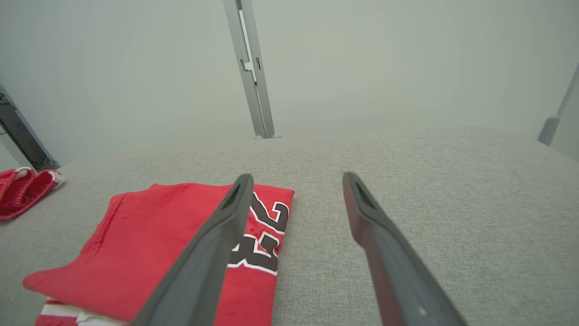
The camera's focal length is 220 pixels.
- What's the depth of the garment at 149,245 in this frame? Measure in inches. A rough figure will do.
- 9 inches from the camera.
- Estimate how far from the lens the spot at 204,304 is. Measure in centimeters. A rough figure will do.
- It's about 6 centimeters away.
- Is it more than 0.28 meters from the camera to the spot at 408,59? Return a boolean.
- true
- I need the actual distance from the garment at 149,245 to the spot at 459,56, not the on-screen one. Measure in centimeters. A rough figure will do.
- Roughly 85 centimeters.
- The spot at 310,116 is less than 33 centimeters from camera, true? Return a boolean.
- false
